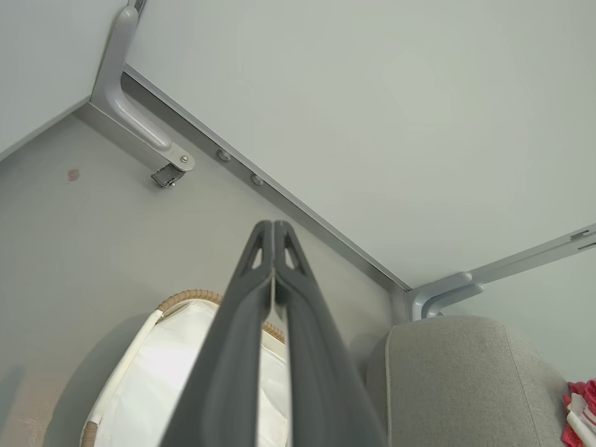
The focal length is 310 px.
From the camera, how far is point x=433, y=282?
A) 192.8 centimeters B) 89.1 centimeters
B
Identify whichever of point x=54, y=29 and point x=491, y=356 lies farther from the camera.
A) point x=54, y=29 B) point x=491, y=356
B
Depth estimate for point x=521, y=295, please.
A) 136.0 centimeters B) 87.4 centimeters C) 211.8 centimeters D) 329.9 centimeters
B
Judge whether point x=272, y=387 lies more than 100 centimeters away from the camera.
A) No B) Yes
A
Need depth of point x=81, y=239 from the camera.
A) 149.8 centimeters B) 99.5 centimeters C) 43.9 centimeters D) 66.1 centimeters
C
